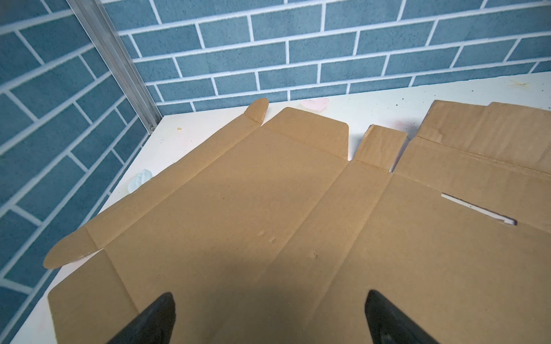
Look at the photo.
Input: Looking at the image, how far left or right of the fingertips is the cardboard at (268, 228)?
Output: right by 0.3 cm
Input: How far should I advance the hand so its fingertips are level with the cardboard at (268, 228)?
Output: 10.5 cm
